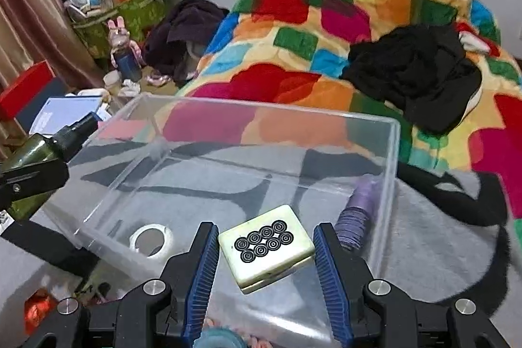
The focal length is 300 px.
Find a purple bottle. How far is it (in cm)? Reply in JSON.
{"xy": [357, 212], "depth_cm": 20.3}
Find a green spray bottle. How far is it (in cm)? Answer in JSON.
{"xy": [38, 150], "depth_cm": 15.2}
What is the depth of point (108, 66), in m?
1.747
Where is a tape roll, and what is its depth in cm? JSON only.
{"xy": [150, 240], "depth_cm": 21.3}
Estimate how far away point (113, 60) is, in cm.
110.9
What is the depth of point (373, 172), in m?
0.238
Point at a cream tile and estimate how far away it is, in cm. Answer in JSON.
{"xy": [267, 254], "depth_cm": 11.1}
